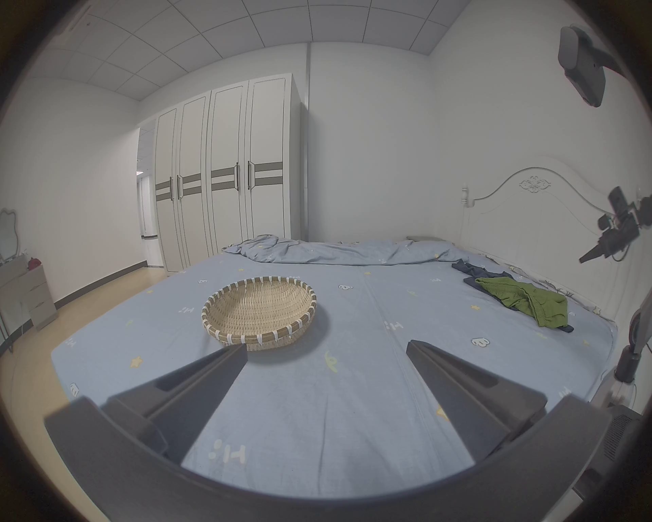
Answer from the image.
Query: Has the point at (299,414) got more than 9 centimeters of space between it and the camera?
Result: Yes.
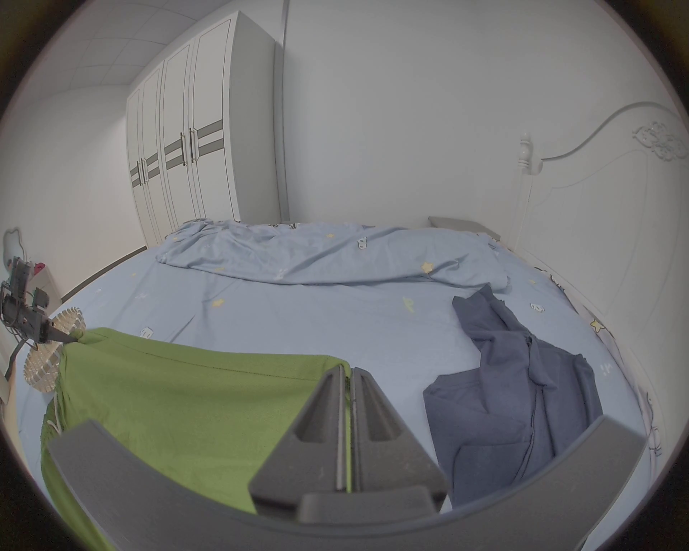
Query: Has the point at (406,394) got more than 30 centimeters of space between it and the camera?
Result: No.
